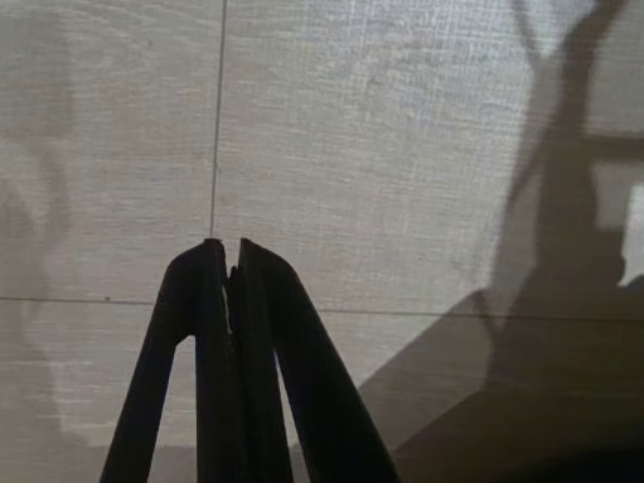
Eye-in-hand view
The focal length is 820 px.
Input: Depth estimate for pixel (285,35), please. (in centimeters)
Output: The camera is 42.0 centimeters from pixel (285,35).
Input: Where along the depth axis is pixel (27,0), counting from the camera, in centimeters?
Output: Estimated at 39.2 centimeters.
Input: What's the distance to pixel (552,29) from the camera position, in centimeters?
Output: That's 44.2 centimeters.
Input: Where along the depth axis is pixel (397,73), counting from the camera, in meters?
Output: Around 0.436 meters.
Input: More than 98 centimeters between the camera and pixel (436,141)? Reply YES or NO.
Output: NO
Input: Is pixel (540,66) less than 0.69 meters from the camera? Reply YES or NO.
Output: YES
